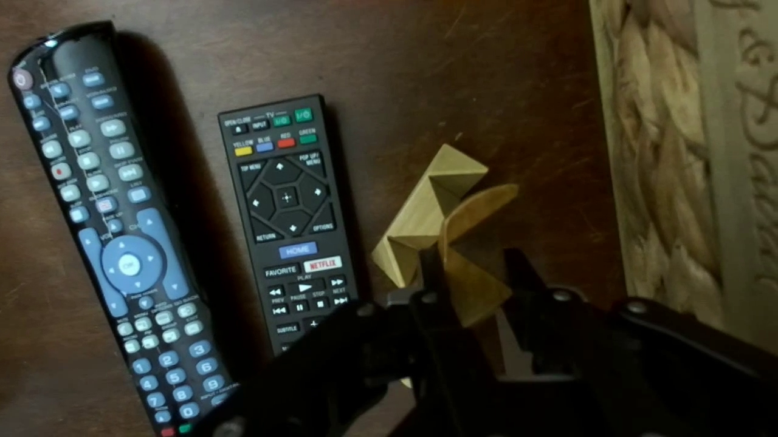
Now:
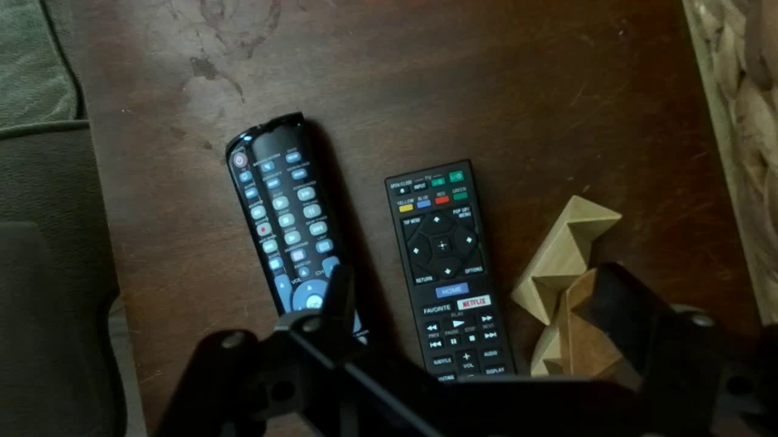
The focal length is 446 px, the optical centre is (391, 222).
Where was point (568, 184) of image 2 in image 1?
[439, 130]
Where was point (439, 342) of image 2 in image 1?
[283, 308]
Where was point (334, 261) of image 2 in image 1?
[152, 213]
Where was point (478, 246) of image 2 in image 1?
[328, 200]
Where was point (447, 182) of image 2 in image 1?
[292, 121]
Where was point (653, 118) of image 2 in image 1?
[535, 57]
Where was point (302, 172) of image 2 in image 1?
[107, 100]
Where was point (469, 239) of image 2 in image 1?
[318, 191]
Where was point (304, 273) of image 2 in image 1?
[114, 227]
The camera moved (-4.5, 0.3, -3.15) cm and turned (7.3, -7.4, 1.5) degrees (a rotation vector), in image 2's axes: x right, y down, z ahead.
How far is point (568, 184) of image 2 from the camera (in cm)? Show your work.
Same point in image 1: (439, 130)
Lens distortion: small
With the camera's turn undone = (439, 130) rotated by (-7.3, 7.4, -1.5) degrees = (495, 185)
Shift in x = 495 - 568 = -73 px
Pixels from centre = 495 - 391 = 104 px
Depth = (focal length · move right - pixels from centre · move ahead) / shift = (446 · (-4.5) - 104 · (-3.15)) / (-73) = (-2007 - (-327.6)) / (-73) = -1679.4 / (-73) = 23.0 cm
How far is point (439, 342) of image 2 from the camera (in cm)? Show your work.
Same point in image 1: (283, 308)
Lens distortion: small
With the camera's turn undone = (283, 308) rotated by (-7.3, 7.4, -1.5) degrees = (343, 368)
Shift in x = 343 - 439 = -96 px
Pixels from centre = 343 - 391 = -48 px
Depth = (focal length · move right - pixels from centre · move ahead) / shift = (446 · (-4.5) - (-48) · (-3.15)) / (-96) = (-2007 - 151.2) / (-96) = -2158.2 / (-96) = 22.5 cm
